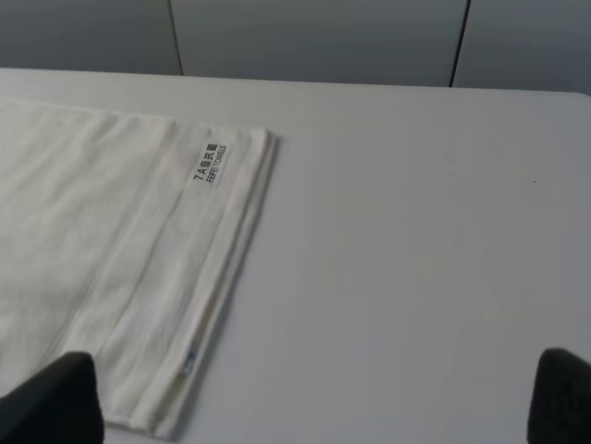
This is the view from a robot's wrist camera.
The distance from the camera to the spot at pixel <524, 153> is 0.57 meters.
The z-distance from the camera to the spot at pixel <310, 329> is 0.44 meters.
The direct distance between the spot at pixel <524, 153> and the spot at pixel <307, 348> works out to 0.31 meters.
